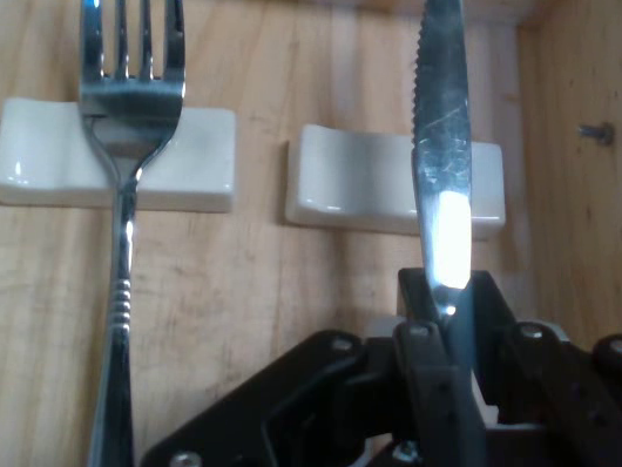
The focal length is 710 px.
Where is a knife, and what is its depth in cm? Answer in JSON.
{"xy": [440, 160], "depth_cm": 17.5}
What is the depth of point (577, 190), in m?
0.24
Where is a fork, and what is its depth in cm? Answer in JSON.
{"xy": [130, 115], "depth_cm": 22.4}
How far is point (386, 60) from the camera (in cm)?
27.8
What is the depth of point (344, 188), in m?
0.24
